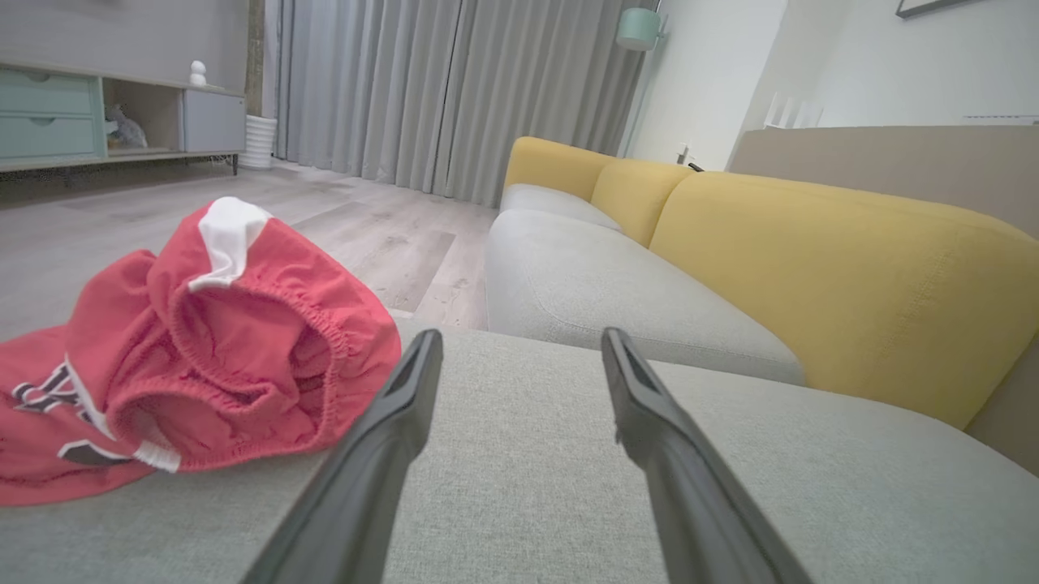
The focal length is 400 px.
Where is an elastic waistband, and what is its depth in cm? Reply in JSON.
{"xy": [321, 319], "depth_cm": 22.7}
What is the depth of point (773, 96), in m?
1.67
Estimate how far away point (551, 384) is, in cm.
37.1
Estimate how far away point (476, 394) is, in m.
0.33
